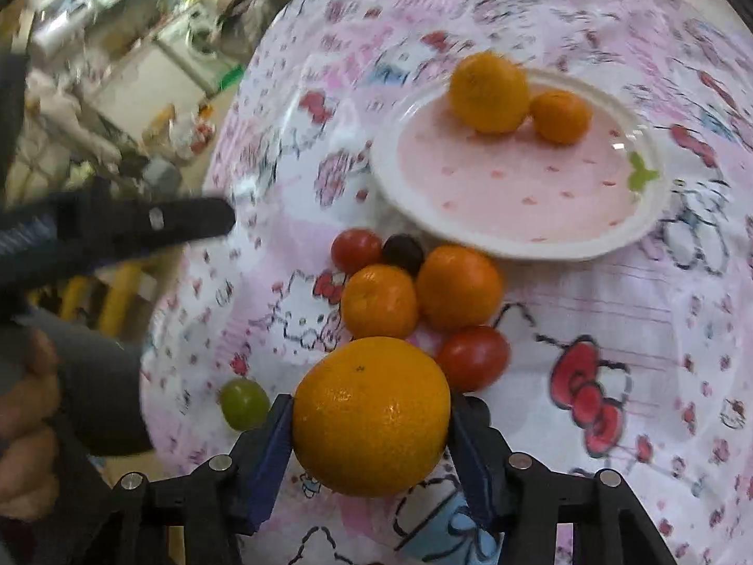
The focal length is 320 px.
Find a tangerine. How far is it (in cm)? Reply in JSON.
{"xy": [488, 87], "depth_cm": 15.8}
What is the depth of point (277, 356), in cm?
18.8
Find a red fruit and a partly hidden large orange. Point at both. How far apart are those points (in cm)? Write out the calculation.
Red fruit: at (474, 356), depth ≈ 13.8 cm
Partly hidden large orange: at (372, 408), depth ≈ 9.8 cm
Difference in the image plane ≈ 4.7 cm
Depth difference = 13.8 - 9.8 = 4.0 cm
Distance = √(difference in the image plane² + depth difference²) = √(4.7² + 4.0²) = 6.2 cm
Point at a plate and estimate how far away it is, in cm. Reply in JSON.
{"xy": [511, 196], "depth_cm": 17.4}
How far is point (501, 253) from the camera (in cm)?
13.5
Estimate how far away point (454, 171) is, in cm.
19.6
